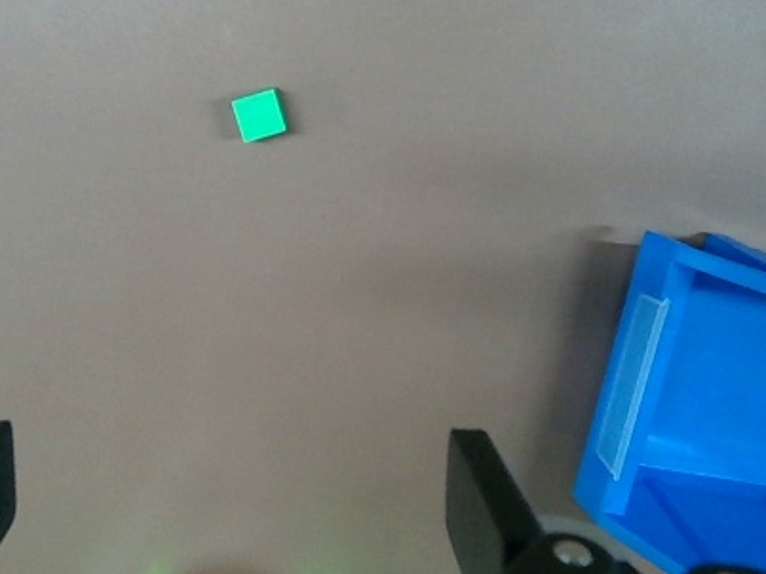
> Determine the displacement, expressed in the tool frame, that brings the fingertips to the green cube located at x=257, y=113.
0.6 centimetres to the left; 9.1 centimetres up; 42.8 centimetres forward
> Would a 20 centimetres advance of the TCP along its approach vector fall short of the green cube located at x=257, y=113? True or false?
True
